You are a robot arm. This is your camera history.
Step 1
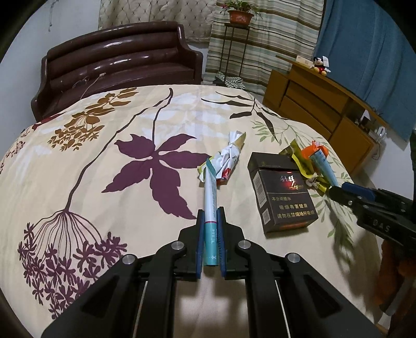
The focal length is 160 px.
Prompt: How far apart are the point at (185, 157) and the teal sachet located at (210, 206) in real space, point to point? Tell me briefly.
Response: It's about 3 inches.

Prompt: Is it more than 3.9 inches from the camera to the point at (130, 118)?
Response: yes

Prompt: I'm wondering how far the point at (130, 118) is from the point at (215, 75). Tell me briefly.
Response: 83 inches

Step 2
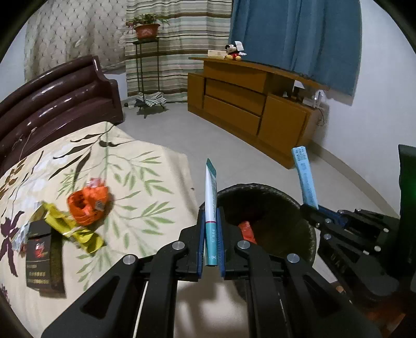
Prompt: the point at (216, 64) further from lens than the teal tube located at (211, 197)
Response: yes

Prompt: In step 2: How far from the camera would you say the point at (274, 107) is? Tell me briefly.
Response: Around 39 inches.

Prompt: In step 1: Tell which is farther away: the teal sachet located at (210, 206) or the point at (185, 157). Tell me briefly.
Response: The point at (185, 157) is further.

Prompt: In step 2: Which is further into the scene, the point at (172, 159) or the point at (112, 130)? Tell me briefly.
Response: The point at (112, 130), by depth.

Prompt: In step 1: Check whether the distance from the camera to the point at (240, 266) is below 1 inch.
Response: no

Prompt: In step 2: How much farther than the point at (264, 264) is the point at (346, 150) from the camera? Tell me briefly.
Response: By about 40 inches.

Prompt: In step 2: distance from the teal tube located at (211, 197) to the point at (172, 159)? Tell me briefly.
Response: Around 6 inches.

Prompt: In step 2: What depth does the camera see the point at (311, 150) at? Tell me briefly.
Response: It's roughly 55 inches from the lens.

